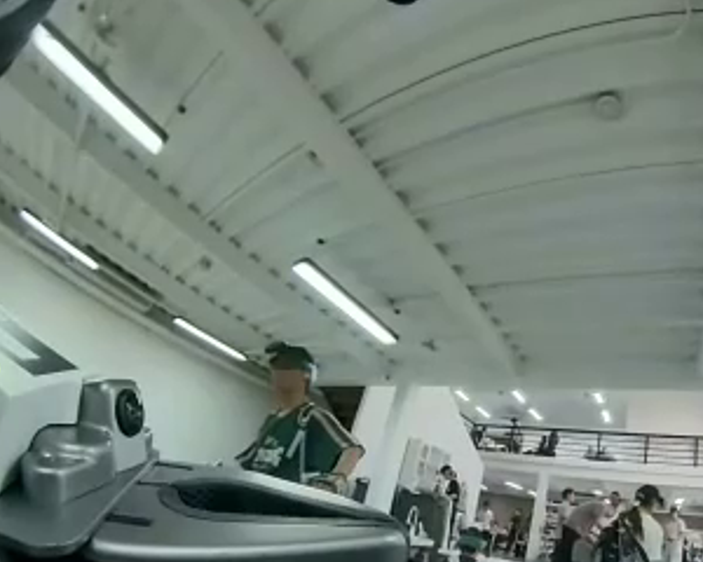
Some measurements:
sensor-to-surface at (430, 343) distance (metres): 4.14
farther from viewpoint the surface at (533, 338) vs the surface at (214, 237): surface at (214, 237)
nearer item, the surface at (530, 87) vs the surface at (669, 282): surface at (530, 87)
straight-line distance the surface at (669, 282) to the surface at (533, 338) (metres): 1.55
